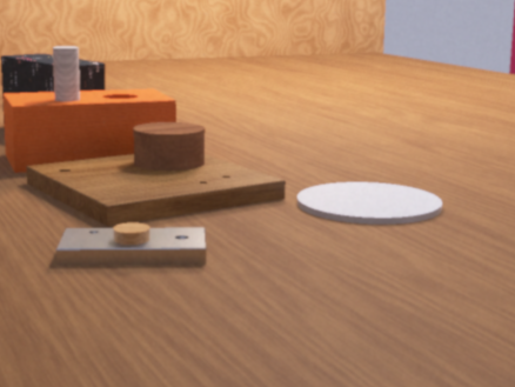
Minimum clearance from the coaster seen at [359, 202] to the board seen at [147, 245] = 8.5 centimetres
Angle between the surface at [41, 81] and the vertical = 0°
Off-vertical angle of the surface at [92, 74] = 0°
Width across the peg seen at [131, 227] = 1.8 centimetres
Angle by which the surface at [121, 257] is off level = 90°
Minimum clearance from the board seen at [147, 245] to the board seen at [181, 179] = 3.2 centimetres
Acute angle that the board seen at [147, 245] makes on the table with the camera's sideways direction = 4°
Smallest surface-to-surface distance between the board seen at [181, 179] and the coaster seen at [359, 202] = 0.9 centimetres
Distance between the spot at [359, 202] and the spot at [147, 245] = 15.8 centimetres
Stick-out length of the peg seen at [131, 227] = 0.6 centimetres
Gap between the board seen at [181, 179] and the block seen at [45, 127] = 0.7 centimetres
